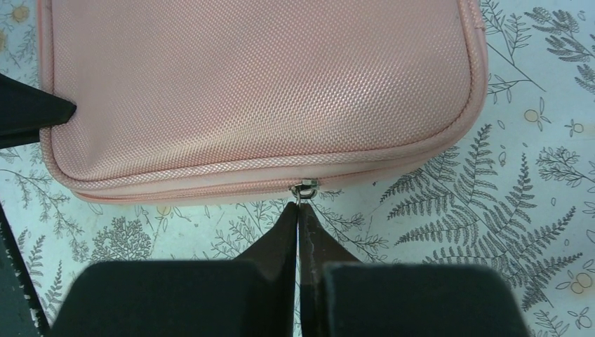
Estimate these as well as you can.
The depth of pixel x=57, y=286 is 10.0 in.
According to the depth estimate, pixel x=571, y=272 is 7.3 in from the camera.
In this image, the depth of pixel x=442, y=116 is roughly 4.5 in.
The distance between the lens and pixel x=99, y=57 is 6.0 in.
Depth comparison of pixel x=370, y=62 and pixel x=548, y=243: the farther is pixel x=548, y=243.
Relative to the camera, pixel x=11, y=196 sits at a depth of 10.7 in.
